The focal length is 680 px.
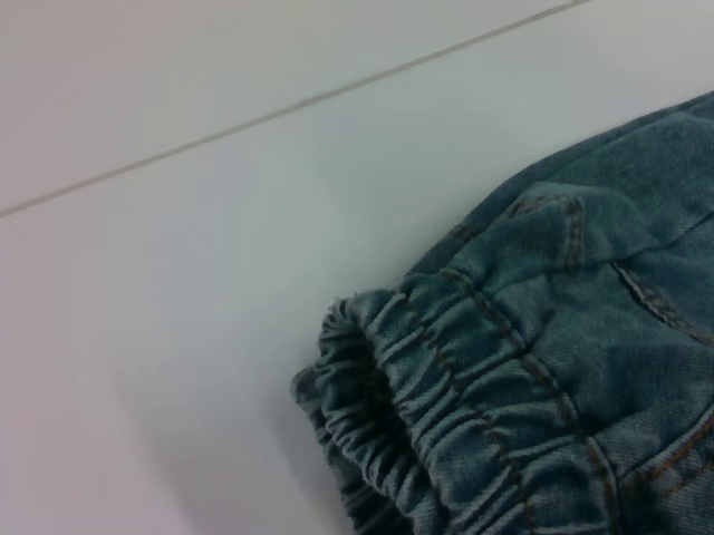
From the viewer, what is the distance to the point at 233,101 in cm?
32.7

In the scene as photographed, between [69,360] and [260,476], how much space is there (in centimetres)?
8.4

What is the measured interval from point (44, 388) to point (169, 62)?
0.589 ft

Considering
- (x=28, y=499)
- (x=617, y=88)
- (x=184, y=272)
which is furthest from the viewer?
(x=617, y=88)

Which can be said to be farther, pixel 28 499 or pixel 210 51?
pixel 210 51

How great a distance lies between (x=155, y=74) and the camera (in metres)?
0.34

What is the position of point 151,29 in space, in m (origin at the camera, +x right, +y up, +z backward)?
(-0.104, 0.127, -0.361)

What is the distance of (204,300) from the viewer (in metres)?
0.26

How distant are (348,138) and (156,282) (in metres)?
0.11

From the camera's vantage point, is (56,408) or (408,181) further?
(408,181)

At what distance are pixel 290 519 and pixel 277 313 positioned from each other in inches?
3.00

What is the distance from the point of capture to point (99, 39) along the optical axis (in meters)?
0.36

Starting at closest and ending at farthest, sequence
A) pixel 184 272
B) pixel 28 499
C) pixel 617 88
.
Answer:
pixel 28 499 < pixel 184 272 < pixel 617 88

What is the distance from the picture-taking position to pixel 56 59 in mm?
347

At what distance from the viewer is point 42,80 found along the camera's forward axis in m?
0.34

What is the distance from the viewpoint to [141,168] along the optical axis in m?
0.30

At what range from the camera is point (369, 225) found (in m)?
0.28

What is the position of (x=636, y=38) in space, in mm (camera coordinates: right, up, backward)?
(146, 119, -351)

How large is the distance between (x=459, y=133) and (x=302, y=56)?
0.306 feet

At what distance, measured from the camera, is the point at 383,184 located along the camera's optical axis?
295mm

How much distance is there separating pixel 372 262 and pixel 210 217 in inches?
2.82

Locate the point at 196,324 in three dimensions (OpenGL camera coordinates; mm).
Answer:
(-57, -20, -255)
